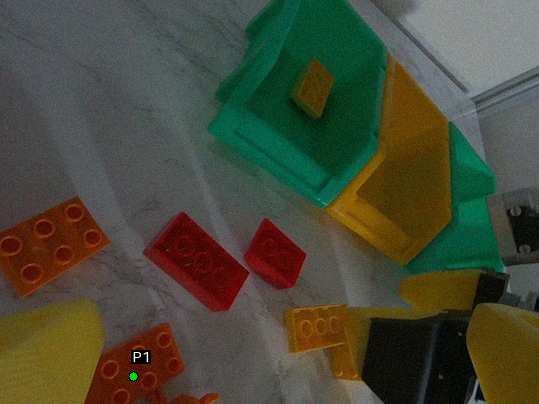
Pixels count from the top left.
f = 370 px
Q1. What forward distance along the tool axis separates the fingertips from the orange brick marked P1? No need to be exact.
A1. ~0.06 m

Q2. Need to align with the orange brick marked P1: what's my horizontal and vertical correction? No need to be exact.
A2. Left: 0.08 m, down: 0.11 m

